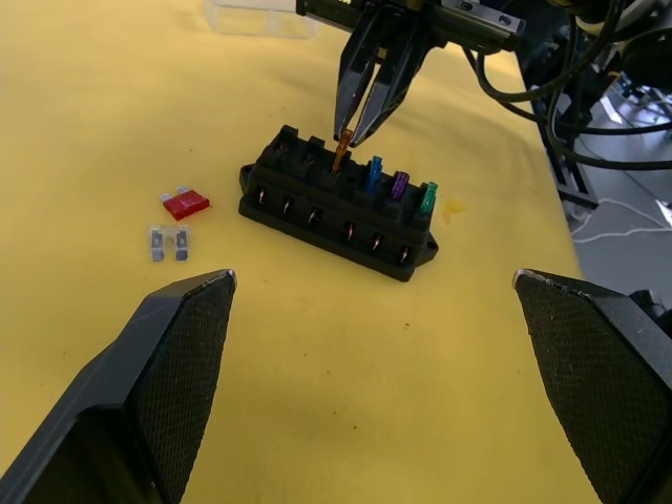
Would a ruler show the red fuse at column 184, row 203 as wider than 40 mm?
nope

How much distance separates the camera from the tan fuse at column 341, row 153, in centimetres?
Estimated at 20.1 cm.

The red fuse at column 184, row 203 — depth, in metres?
The camera is 0.205 m from the red fuse at column 184, row 203.

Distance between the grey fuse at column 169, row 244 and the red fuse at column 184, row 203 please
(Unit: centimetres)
~2.3 cm

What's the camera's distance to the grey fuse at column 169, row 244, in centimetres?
Close to 19.5 cm.

